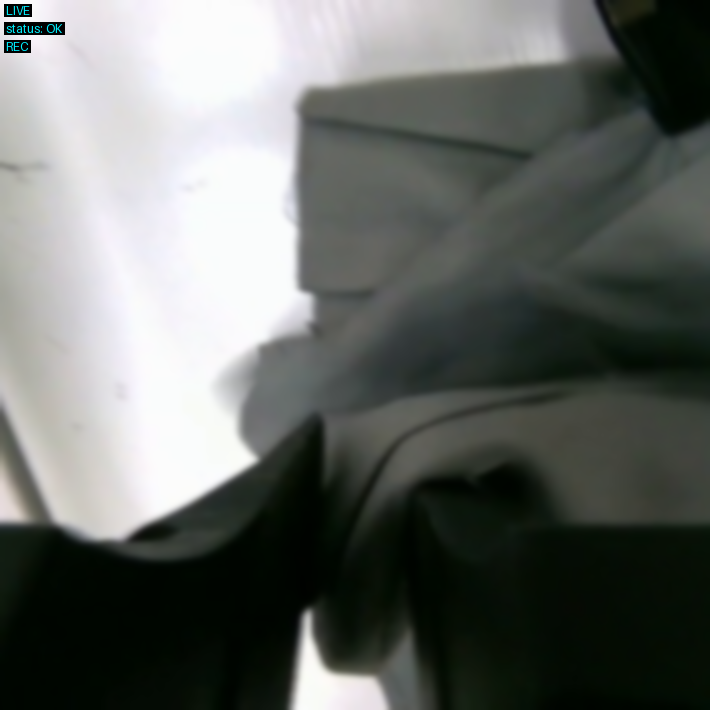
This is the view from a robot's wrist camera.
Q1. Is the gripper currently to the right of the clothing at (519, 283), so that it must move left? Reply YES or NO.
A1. NO

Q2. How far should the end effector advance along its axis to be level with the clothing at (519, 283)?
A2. 8.5 cm

